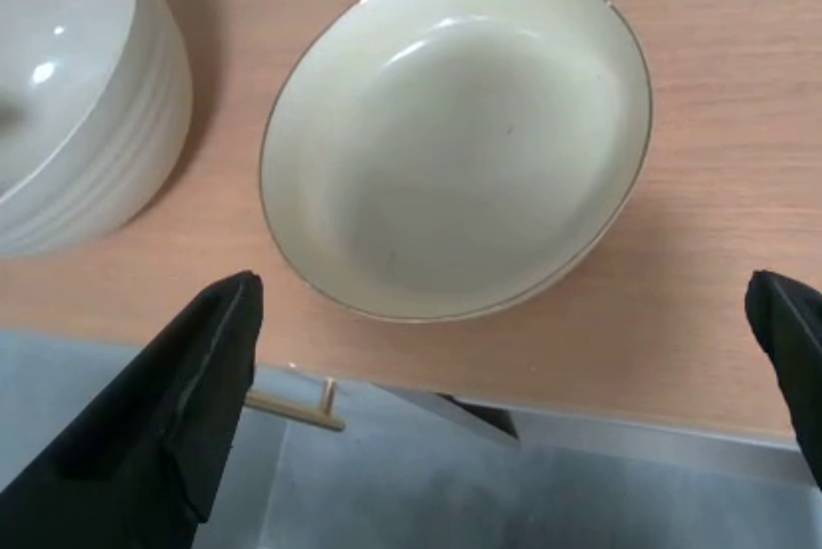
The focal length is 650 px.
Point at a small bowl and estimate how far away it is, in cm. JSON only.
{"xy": [460, 117], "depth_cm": 29.3}
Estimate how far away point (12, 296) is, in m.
0.335
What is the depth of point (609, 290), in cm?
24.2
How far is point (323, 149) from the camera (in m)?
0.289
